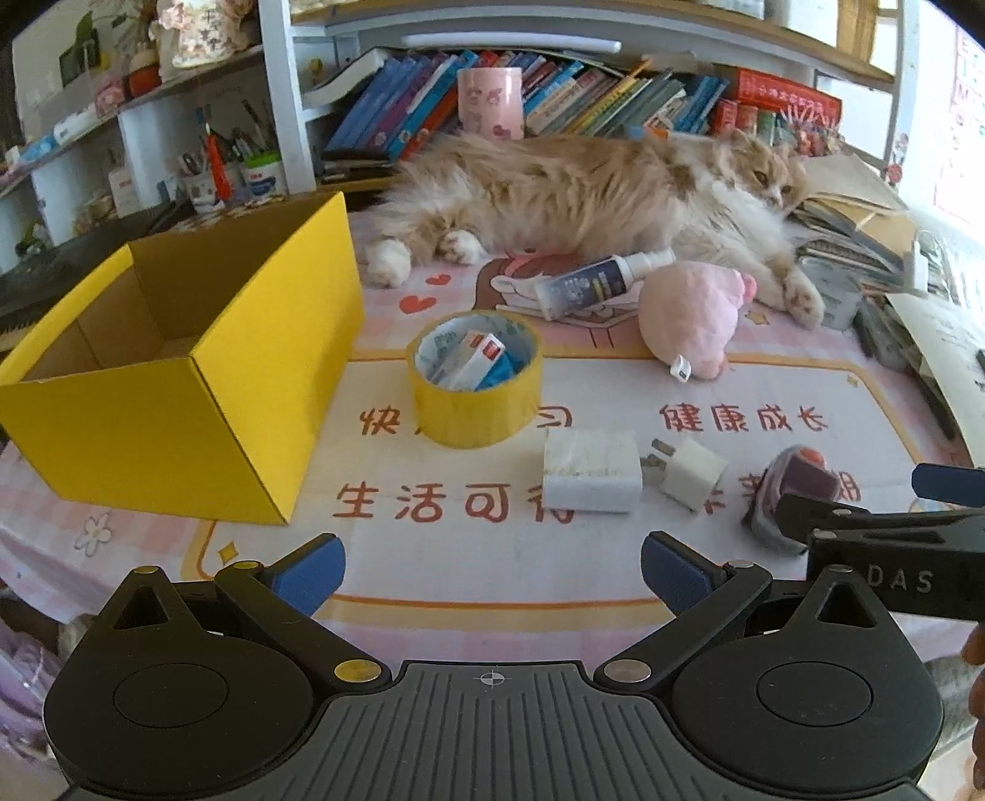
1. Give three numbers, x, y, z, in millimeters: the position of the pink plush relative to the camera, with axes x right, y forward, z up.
125, 271, 79
